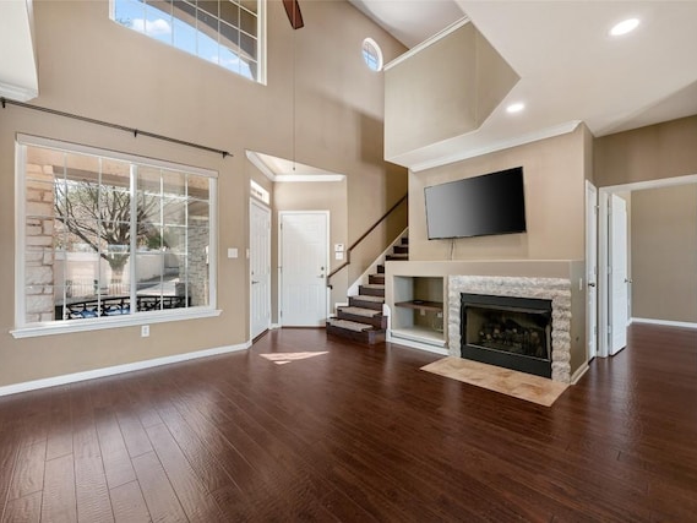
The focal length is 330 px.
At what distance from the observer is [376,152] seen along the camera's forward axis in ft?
21.3

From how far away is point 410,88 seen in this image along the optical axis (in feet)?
14.9

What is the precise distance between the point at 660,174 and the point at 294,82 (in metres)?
4.92

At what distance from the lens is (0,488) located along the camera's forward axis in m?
1.76

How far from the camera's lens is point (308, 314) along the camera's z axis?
6.09 metres

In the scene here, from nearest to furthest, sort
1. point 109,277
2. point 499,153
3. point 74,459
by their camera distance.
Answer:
point 74,459
point 109,277
point 499,153

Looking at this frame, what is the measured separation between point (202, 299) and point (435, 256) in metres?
3.30

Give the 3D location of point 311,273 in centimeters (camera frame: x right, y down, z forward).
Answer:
(-68, 22, 609)

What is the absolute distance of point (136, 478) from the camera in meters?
1.83

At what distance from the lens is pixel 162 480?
180cm

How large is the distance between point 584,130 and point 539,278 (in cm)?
175

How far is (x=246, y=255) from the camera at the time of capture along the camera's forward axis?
459 cm

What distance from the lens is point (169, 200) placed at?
157 inches

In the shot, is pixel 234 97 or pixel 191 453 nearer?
pixel 191 453

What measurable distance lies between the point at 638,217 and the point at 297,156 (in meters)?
6.56

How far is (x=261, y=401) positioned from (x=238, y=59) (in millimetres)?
4504

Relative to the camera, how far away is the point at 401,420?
250 centimetres

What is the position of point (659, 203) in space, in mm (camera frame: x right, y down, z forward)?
(5751, -1065, 6228)

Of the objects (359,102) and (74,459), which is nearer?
(74,459)

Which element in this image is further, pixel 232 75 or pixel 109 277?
pixel 232 75

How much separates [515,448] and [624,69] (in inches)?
118

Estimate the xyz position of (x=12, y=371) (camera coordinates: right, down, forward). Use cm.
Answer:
(-303, 100, 298)

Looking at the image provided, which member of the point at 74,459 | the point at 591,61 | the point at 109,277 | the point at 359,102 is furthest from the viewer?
the point at 359,102
